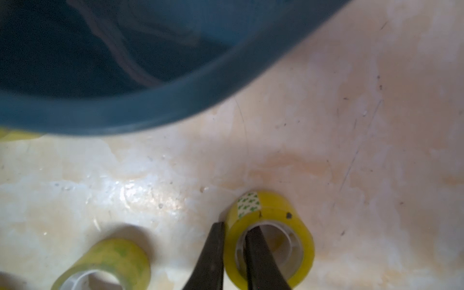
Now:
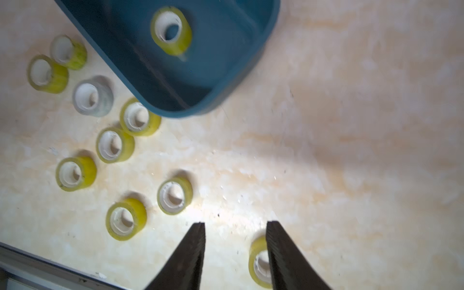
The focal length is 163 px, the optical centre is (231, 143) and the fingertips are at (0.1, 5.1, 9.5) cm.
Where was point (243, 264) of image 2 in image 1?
out of view
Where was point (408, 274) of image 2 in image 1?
out of view
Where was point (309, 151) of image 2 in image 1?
[390, 200]
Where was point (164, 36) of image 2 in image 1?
out of view
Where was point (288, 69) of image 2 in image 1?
[382, 29]
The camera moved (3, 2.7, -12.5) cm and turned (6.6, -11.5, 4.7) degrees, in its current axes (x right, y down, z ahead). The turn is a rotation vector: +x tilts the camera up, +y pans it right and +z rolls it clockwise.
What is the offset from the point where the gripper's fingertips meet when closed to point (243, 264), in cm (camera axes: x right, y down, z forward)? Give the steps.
In image 1: out of view, so can't triangulate
Depth ≈ 21.3 cm
Right of the camera ≈ 1.5 cm
Down from the camera ≈ 14.8 cm
Offset = (right, down, depth) - fingertips = (1.5, 14.8, 21.3) - (0.1, 5.1, 9.5) = (1.4, 9.7, 11.8) cm
Between the fingers? no
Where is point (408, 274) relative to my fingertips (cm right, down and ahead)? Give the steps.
In image 1: out of view, so can't triangulate
Depth ≈ 18.8 cm
Right of the camera ≈ 20.5 cm
Down from the camera ≈ 14.1 cm
Offset = (right, down, depth) - fingertips = (20.5, 14.1, 18.8) - (0.1, 5.1, 9.5) = (20.4, 9.0, 9.3) cm
Between the fingers? no
